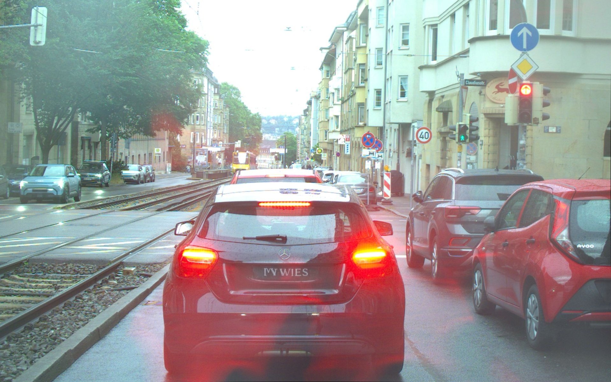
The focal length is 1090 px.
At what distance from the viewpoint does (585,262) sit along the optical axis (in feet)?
29.6

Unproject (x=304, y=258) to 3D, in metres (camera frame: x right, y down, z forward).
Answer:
(0.01, 0.49, 7.55)

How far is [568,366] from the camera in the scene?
889cm

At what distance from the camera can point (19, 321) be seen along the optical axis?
11.7 m

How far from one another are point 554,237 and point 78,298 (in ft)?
20.6

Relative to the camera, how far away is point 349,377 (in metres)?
7.58

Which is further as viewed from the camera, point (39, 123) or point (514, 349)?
point (39, 123)

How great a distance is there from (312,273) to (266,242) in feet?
1.26

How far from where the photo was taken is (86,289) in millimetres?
13438

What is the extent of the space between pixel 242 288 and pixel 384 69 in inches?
2596

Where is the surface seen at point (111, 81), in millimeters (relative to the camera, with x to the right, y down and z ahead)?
(-10372, -5669, 58806)

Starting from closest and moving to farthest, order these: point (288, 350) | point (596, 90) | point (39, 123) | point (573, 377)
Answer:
1. point (288, 350)
2. point (573, 377)
3. point (596, 90)
4. point (39, 123)

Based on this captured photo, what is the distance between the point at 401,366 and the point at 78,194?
37725mm

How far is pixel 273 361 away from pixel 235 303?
480 millimetres

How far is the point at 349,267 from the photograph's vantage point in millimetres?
7583

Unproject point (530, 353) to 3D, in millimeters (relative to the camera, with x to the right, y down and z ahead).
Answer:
(1942, 1416, 9325)

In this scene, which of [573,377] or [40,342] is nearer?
[573,377]

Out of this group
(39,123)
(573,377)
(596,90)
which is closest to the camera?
(573,377)

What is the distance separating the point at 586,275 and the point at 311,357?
267 cm

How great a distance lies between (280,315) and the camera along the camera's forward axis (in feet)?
24.7

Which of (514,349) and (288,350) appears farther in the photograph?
(514,349)

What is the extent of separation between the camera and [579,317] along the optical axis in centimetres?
892

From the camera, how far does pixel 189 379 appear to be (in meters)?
7.54
